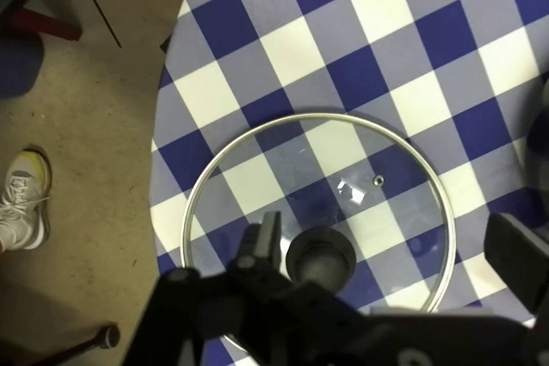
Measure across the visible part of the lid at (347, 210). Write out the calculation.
Real size ~ 23.5 cm
Opposite edges: (199, 178), (454, 234)
Apparent size = sqrt((454 - 199)**2 + (234 - 178)**2) = 261 px
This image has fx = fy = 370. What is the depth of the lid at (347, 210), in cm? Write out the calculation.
Depth = focal length * real size / apparent size = 370 * 23.5 / 261 = 33.3 cm
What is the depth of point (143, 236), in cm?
108.9
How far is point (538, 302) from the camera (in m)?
0.126
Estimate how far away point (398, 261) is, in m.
0.351
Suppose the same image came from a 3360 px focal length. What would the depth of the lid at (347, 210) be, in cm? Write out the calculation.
Depth = focal length * real size / apparent size = 3360 * 23.5 / 261 = 302.5 cm
